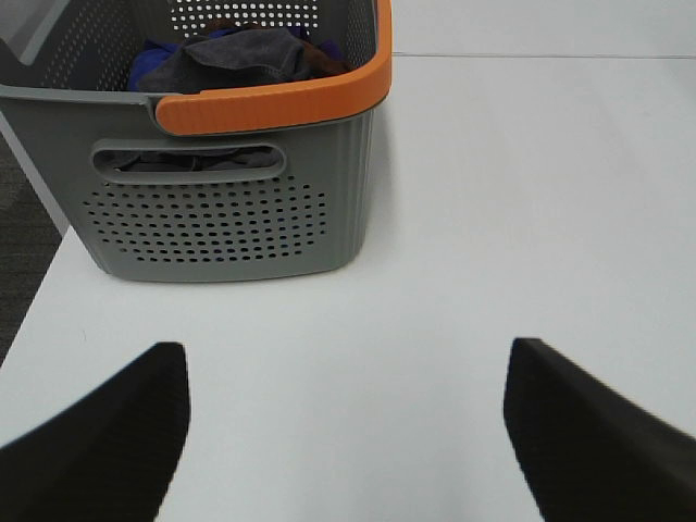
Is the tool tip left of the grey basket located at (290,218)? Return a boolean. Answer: False
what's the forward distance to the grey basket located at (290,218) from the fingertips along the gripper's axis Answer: Roughly 11 in.
